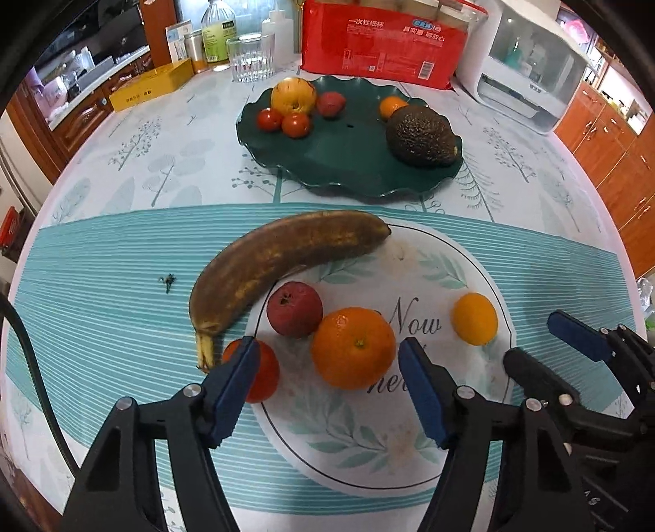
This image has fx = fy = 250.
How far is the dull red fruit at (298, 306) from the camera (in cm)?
14.0
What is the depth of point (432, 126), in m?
0.178
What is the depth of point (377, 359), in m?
0.121
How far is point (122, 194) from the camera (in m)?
0.202
